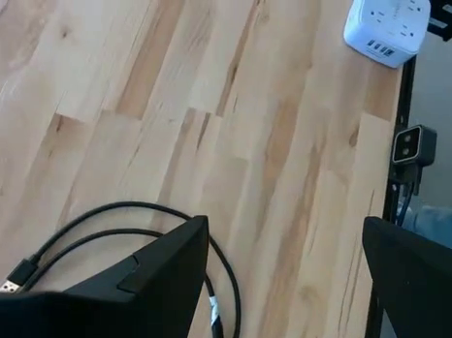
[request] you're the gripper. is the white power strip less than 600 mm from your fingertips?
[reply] Yes
